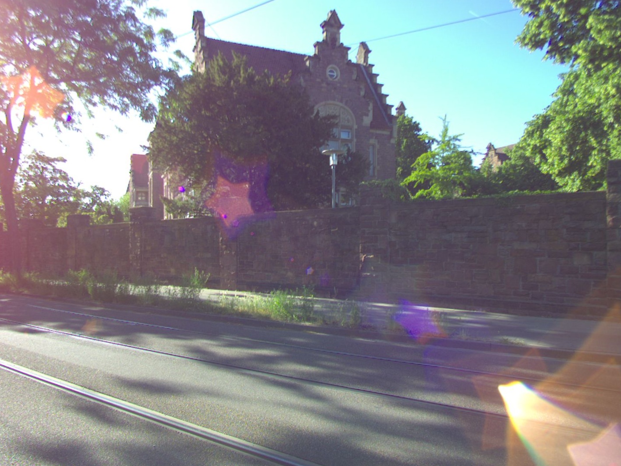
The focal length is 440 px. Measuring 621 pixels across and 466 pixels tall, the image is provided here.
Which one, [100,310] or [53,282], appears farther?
[53,282]

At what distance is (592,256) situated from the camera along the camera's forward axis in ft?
27.8

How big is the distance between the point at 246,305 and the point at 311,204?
12.0 meters

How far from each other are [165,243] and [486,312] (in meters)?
10.4

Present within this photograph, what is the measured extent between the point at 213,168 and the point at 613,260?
13861 mm

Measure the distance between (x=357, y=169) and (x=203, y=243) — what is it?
8.68 m

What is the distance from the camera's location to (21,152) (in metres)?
14.2

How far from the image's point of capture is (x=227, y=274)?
43.3 feet

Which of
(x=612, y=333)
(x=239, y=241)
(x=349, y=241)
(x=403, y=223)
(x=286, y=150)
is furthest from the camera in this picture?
(x=286, y=150)

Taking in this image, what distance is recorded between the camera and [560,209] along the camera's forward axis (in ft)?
28.7

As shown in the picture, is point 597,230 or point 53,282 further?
point 53,282

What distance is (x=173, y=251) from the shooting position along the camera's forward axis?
14808mm

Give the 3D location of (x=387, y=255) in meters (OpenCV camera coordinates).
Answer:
(1.77, 0.52, 10.42)

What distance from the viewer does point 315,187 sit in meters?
19.5

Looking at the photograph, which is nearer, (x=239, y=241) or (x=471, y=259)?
(x=471, y=259)

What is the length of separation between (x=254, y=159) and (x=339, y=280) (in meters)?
7.41

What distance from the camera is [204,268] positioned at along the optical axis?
1386cm

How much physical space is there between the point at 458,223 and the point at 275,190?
10425 mm

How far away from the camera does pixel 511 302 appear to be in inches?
357

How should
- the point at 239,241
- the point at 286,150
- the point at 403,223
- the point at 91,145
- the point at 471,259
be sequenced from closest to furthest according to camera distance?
the point at 471,259 → the point at 403,223 → the point at 239,241 → the point at 286,150 → the point at 91,145

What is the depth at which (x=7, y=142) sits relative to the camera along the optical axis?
13.6 metres

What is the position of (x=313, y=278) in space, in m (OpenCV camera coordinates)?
(0.06, 1.17, 11.66)

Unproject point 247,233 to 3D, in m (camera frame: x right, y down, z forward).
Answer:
(-1.90, 0.02, 12.95)
